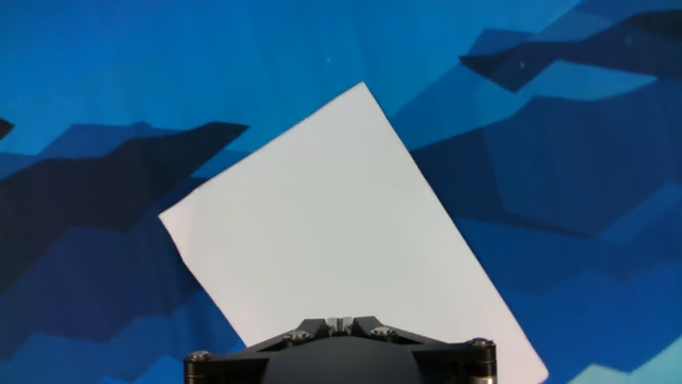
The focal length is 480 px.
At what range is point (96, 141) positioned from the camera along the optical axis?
41.5 cm

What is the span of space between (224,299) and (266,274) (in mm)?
44

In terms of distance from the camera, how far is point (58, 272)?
43.0cm

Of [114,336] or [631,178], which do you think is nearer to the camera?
[631,178]

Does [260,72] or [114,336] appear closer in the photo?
[260,72]

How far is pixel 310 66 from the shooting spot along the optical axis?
393mm

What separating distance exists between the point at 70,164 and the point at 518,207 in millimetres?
381

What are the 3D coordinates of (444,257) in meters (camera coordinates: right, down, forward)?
(0.082, 0.048, 0.397)

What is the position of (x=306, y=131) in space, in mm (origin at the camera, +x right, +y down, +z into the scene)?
(-32, -56, 398)

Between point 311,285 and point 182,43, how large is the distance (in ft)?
0.750

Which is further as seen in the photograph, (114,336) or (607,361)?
(114,336)

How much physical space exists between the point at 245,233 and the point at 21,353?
9.54 inches

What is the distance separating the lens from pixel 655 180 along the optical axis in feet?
1.242

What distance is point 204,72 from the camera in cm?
40.1

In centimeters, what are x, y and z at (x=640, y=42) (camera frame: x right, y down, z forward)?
(22.7, -12.0, 37.0)

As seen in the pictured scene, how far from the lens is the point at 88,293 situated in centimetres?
42.9

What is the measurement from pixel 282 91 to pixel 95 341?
0.279 m

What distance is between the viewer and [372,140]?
393mm

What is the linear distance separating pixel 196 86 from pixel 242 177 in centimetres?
8.4

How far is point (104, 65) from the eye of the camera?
1.338 ft

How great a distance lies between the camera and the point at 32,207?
0.426m
